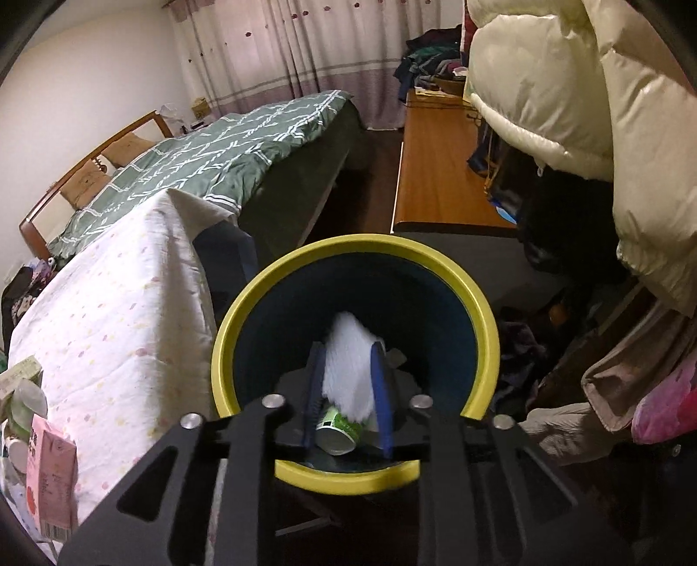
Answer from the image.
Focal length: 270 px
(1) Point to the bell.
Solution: No bell in view
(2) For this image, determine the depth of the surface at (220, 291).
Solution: 519mm
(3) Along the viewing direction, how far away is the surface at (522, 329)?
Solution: 532mm
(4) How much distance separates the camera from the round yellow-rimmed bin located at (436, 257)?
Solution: 238mm
